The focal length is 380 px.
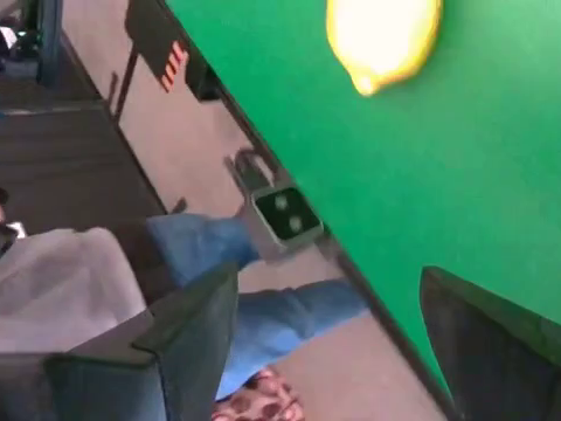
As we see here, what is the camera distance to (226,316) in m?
0.092

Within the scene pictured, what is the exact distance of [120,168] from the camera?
2186 mm

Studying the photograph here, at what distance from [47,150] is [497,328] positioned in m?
2.353

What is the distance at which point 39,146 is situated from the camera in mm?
2023

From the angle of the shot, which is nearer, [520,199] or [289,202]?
[520,199]

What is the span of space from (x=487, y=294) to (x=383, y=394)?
145.7cm

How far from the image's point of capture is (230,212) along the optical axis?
1.766 metres

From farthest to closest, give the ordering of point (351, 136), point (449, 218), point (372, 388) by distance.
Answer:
point (372, 388), point (351, 136), point (449, 218)

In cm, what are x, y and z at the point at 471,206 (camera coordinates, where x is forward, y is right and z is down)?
(19.9, 10.3, -0.2)

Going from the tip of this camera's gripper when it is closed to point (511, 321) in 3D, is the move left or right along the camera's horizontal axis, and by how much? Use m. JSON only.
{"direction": "right", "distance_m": 0.029}

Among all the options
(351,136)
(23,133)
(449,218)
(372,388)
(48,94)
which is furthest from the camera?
(48,94)

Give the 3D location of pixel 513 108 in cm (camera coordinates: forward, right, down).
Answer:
(17.5, 11.1, -4.9)

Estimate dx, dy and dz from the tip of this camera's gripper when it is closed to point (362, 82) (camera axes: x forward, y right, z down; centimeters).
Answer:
(7.7, 2.5, -8.2)

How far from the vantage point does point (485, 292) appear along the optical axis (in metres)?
0.085

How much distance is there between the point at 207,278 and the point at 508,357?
66 mm

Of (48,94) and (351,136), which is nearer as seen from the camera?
(351,136)

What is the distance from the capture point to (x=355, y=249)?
0.853ft

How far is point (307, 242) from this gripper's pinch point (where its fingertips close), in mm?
153

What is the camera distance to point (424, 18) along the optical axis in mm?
168

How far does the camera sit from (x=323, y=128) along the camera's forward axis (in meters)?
0.254

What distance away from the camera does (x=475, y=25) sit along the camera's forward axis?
177 millimetres

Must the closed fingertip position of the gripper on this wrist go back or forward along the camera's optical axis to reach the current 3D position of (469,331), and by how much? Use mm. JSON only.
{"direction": "back", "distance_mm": 29}

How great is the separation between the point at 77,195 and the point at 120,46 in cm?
83.0

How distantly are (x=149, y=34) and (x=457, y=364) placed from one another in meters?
2.085

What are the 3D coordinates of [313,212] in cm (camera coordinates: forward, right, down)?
(27.2, 2.4, 0.1)

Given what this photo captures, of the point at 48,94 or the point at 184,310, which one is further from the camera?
the point at 48,94

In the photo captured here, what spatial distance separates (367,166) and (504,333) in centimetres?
17.7
